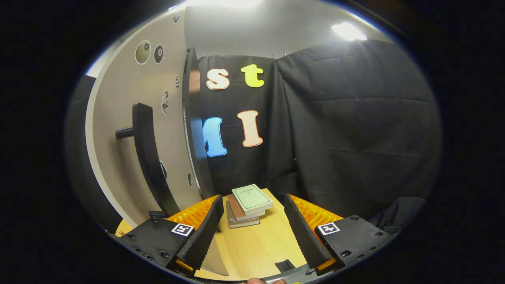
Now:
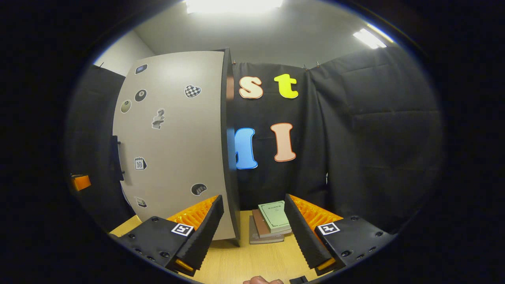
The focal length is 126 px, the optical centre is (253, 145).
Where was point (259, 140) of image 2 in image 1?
[227, 128]
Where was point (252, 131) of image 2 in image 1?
[220, 119]
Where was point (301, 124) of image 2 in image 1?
[267, 110]
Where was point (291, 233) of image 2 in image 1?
[266, 214]
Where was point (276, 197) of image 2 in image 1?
[247, 180]
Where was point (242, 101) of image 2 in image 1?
[209, 93]
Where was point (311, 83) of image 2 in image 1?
[278, 72]
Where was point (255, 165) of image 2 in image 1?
[224, 151]
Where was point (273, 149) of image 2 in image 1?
[240, 135]
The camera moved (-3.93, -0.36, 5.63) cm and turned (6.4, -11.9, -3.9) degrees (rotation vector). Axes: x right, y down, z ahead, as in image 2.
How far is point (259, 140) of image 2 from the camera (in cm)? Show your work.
Same point in image 1: (227, 128)
Lens distortion: small
With the camera's turn undone = (227, 128) rotated by (-6.4, 11.9, 3.9) degrees = (254, 142)
Shift in x = 254 - 259 = -5 px, too small to triangulate
Depth by eye ~ 88.8 cm
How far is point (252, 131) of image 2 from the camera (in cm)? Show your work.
Same point in image 1: (220, 119)
Lens distortion: small
With the camera's turn undone = (220, 119) rotated by (-6.4, 11.9, 3.9) degrees = (248, 133)
Shift in x = 248 - 252 = -4 px, too small to triangulate
Depth by eye ~ 87.8 cm
